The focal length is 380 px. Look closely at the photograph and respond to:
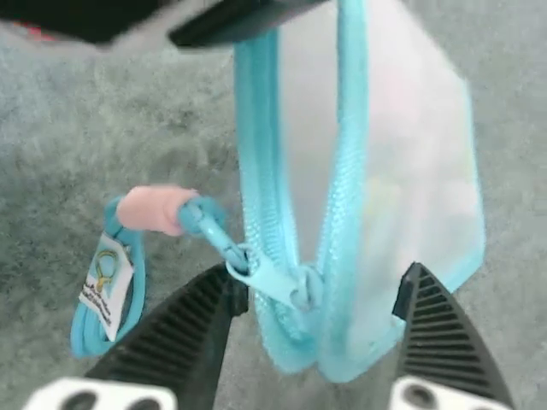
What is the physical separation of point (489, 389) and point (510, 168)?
262mm

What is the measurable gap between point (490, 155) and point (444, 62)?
3.02 inches

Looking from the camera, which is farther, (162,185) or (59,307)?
(162,185)

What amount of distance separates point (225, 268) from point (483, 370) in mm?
73

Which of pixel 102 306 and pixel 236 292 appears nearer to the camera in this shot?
pixel 236 292

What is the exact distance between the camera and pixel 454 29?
0.302 metres

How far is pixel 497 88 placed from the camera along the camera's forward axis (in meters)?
0.305

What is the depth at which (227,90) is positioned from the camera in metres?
0.225

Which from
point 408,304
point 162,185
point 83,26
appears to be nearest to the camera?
point 83,26

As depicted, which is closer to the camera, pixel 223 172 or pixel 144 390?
pixel 144 390

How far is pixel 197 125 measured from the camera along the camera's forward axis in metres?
0.214

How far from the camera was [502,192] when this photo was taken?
284mm

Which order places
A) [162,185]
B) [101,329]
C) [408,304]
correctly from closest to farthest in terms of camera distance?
[408,304] < [101,329] < [162,185]

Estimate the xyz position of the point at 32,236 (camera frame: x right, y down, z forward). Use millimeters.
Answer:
(-114, 14, 177)

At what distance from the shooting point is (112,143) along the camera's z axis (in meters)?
0.197

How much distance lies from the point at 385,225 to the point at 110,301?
14.6 centimetres

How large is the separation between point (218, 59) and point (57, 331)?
0.165 meters

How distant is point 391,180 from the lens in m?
0.232

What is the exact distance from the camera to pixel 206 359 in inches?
3.60

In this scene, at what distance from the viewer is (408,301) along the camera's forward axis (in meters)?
0.111

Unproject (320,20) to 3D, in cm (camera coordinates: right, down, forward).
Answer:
(2.5, -12.3, 25.7)

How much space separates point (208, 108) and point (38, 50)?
87mm

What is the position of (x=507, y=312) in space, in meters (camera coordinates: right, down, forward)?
(0.153, 0.073, 0.263)
